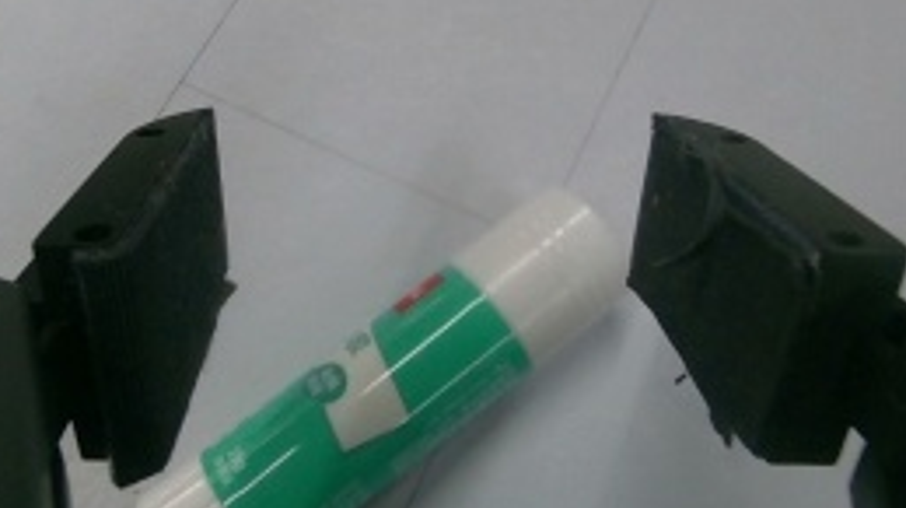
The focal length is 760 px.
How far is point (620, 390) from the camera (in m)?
0.149
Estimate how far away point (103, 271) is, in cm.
7.6
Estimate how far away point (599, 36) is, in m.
0.176
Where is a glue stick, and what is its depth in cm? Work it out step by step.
Location: (243, 506)
Edges: (343, 344), (425, 454)
Size in pixels = √((425 - 343)² + (454 - 344)²) = 137 px
Real size ≈ 2.4 cm
Depth = focal length × real size / size in pixels = 760 × 2.4 / 137 = 13.3 cm
